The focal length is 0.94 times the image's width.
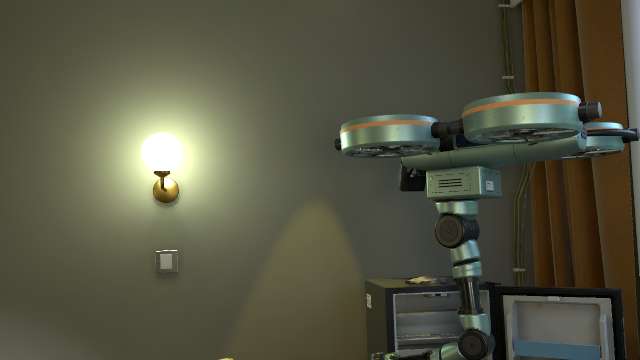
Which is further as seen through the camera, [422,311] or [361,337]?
[361,337]

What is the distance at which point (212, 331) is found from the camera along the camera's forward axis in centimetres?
234.8

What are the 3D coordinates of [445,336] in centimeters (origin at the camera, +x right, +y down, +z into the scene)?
(46.0, 57.4, 221.2)

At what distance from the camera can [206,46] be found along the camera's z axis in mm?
2445

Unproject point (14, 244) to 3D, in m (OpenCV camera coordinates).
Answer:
(-1.149, 0.243, 2.269)

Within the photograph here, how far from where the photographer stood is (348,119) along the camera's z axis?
2506 mm

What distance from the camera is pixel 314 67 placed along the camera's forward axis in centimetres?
250.5

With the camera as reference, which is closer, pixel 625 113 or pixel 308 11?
pixel 625 113

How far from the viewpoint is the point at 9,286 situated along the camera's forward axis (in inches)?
88.69

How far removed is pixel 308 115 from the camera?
248.2 cm

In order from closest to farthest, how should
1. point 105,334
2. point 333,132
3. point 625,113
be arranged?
point 625,113 < point 105,334 < point 333,132

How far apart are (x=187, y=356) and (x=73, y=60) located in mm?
1236

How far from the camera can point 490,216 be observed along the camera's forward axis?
8.402 ft

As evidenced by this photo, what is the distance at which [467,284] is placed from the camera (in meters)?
1.594

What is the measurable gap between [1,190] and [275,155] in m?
1.046

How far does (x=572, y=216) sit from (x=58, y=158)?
1.999 meters

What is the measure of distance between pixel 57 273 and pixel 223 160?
0.757 metres

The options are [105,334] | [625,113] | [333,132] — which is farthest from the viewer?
[333,132]

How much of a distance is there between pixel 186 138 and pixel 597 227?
163.8 centimetres

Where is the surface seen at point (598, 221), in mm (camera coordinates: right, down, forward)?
(1019, 152, 2206)

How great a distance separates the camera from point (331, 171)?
2476mm

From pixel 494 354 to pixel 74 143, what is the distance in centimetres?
173.2

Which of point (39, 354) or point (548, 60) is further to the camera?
point (548, 60)
